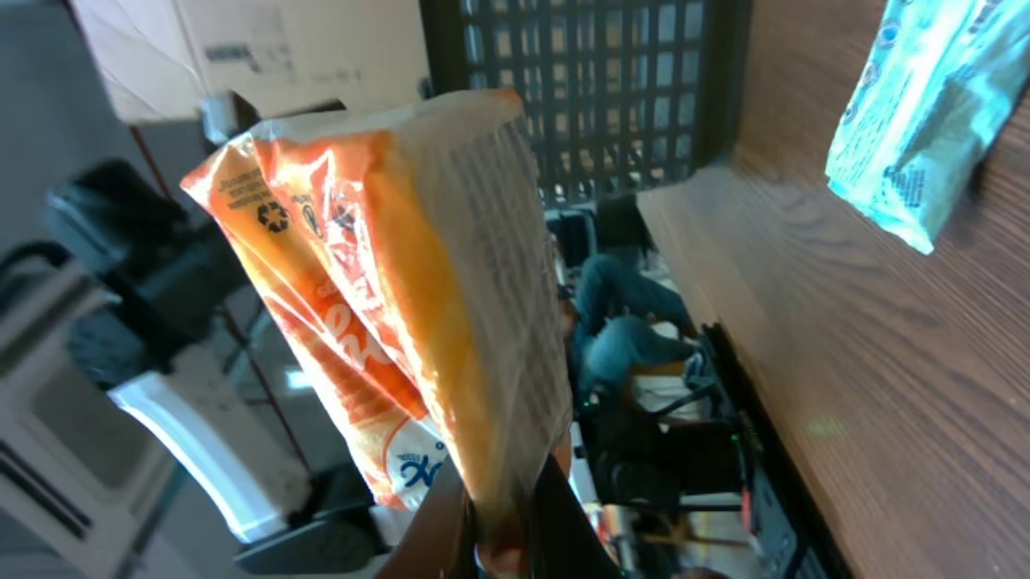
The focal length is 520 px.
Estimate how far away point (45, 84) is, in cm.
348.6
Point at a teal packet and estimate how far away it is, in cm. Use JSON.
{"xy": [927, 111], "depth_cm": 22.2}
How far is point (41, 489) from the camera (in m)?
2.440
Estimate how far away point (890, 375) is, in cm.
29.9
